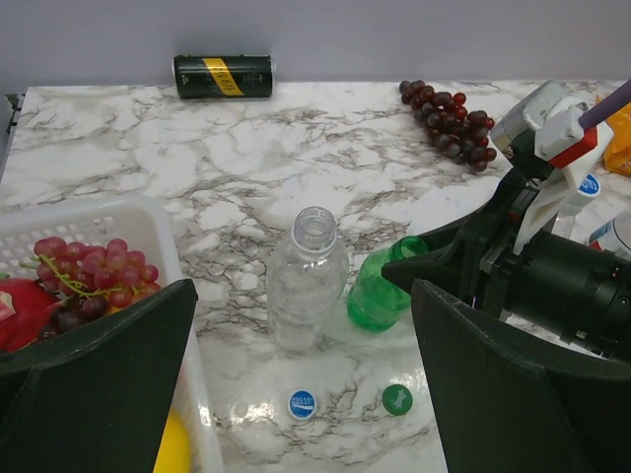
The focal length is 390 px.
which object is farther from the fingertips, the green bottle or the green cap at pixel (397, 396)? just the name please.
=> the green cap
Which horizontal way, in image terms, does the fruit basket at pixel (134, 219) need to be moved to align with the gripper?
=> right
With respect to the picture, does the fruit basket at pixel (134, 219) head down or up to reach the green cap at pixel (397, 396)?
=> down
